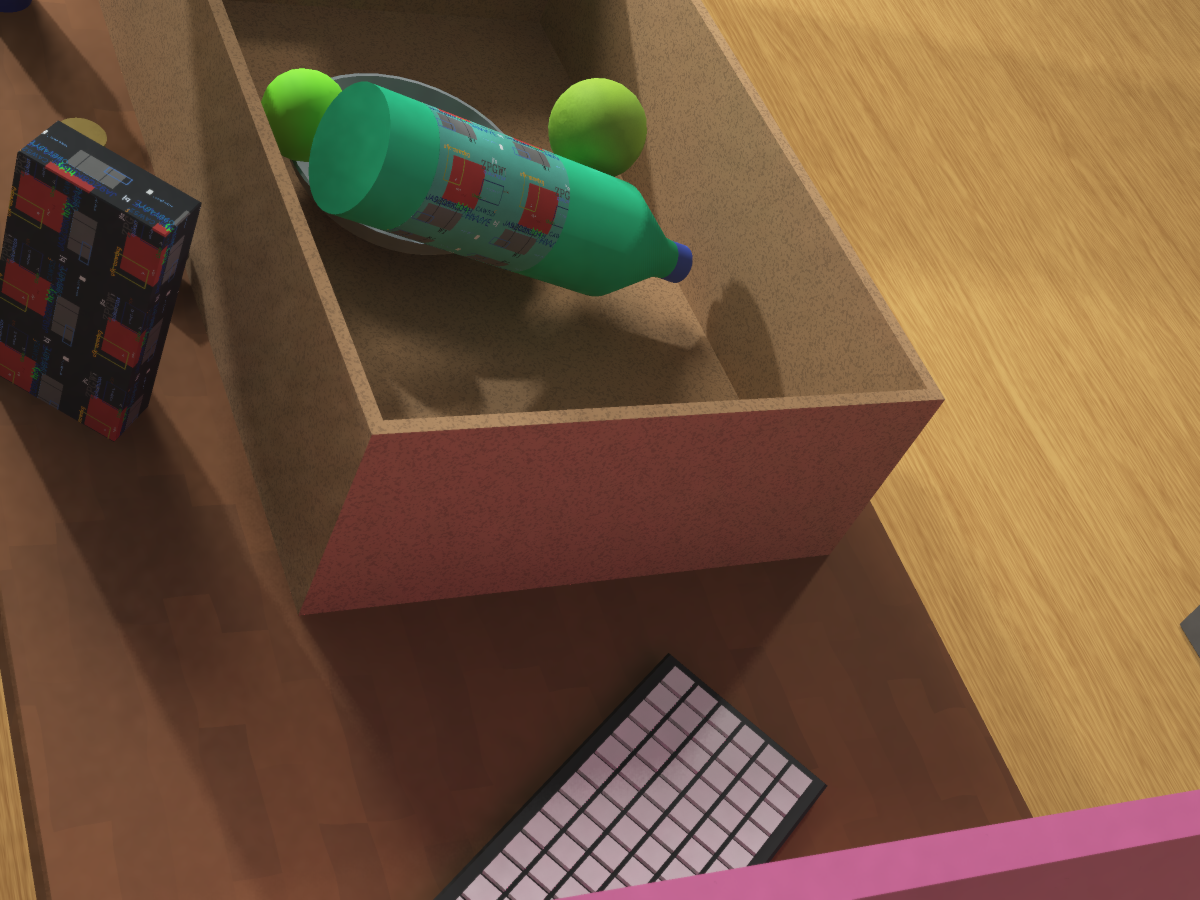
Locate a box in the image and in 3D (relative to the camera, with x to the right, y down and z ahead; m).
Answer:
(89, 277), at (-0.293, -0.099, 1.001)

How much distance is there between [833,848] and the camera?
3.540 feet

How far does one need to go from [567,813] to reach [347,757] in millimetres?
130

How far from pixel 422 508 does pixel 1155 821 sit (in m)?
0.448

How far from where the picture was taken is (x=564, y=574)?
3.702ft

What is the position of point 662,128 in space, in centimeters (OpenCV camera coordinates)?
(5.0, -25.6, 138.7)

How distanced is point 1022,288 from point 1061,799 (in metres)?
0.981

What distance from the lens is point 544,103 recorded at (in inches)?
58.04

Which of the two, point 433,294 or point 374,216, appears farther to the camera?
point 433,294

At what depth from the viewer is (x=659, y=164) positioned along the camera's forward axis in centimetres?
139.4

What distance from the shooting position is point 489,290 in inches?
51.01

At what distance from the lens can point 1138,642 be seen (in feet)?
7.719

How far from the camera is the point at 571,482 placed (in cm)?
104.3

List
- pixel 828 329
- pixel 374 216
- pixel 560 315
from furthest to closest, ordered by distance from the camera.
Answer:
pixel 560 315
pixel 828 329
pixel 374 216

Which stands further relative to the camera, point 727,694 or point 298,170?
point 298,170

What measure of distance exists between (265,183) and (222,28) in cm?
12.9

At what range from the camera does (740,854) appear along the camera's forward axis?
1.030 m

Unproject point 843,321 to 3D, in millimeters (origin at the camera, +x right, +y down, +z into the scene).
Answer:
(168, -89, 1202)
